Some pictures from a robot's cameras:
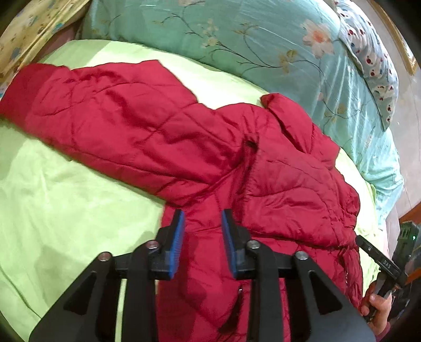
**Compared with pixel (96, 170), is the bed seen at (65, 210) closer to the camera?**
yes

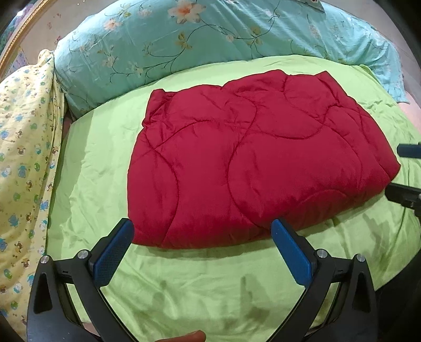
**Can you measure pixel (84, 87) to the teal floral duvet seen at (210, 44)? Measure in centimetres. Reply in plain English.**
The distance of pixel (84, 87) from the teal floral duvet seen at (210, 44) is about 49.5 cm.

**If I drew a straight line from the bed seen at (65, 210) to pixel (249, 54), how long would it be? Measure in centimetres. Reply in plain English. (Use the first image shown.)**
The straight-line distance between the bed seen at (65, 210) and pixel (249, 54) is 42.7 cm.

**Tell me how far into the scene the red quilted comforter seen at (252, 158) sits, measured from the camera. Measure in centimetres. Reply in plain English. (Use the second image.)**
The distance from the camera to the red quilted comforter seen at (252, 158) comes out to 18.9 cm.

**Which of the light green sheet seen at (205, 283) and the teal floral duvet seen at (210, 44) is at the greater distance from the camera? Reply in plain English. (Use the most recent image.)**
Of the two, the light green sheet seen at (205, 283) and the teal floral duvet seen at (210, 44), the farther is the teal floral duvet.

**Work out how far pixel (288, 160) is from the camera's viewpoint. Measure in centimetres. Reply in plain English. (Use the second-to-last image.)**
Pixel (288, 160) appears at a camera distance of 19.1 cm.

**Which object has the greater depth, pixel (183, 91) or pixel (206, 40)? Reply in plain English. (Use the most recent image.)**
Given pixel (183, 91) and pixel (206, 40), the farther one from the lens is pixel (206, 40).

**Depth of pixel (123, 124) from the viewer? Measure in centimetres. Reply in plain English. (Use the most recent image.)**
Pixel (123, 124) is at a depth of 42.4 cm.

